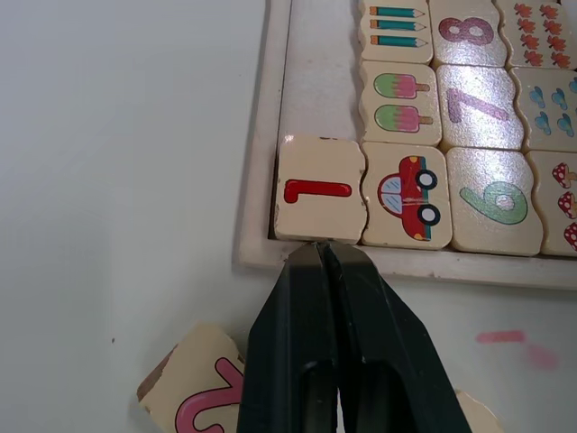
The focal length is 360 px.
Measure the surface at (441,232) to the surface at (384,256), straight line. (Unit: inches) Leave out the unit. 0.8
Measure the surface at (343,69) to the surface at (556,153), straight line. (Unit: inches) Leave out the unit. 3.1
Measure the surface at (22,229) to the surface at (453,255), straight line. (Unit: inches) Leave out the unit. 5.3
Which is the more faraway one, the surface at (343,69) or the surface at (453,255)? surface at (343,69)
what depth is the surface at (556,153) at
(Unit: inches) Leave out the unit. 4.7
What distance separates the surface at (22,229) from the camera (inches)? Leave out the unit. 4.3
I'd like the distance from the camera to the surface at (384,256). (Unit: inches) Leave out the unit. 4.2
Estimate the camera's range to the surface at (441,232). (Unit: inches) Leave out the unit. 4.3
